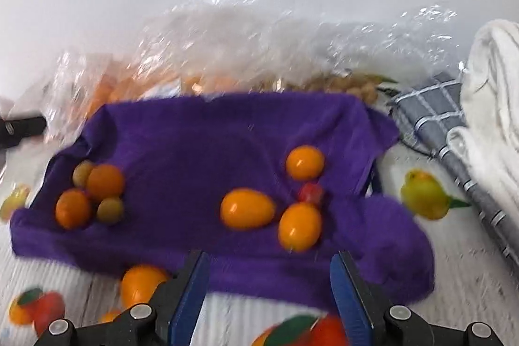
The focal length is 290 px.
Before the grasp: does the small orange fruit at 245,208 fit within a 0.08 m grip aperture? Reply YES or NO.
=> YES
quick check: the purple towel at 181,153 or the small orange fruit at 245,208 closer to cam? Reply in plain English.
=> The small orange fruit is closer to the camera.
I'd like to know the distance between the purple towel at 181,153 and the small orange fruit at 245,208. No need to be exact. Reply in plain English.
=> Close to 0.12 m.
